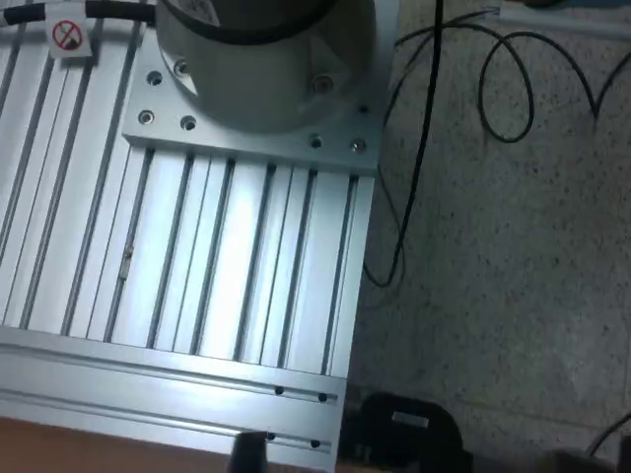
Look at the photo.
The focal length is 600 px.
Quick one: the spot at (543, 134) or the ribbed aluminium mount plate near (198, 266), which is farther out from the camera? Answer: the spot at (543, 134)
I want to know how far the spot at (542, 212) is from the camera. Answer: 1189 millimetres
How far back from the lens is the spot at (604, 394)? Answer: 1107 millimetres
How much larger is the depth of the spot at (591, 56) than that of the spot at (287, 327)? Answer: 858 millimetres
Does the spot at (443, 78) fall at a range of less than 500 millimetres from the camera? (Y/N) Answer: N
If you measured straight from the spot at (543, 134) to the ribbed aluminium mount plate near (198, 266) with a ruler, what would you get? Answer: 1001 millimetres
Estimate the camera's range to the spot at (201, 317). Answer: 410 millimetres
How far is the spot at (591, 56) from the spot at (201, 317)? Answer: 1159 millimetres
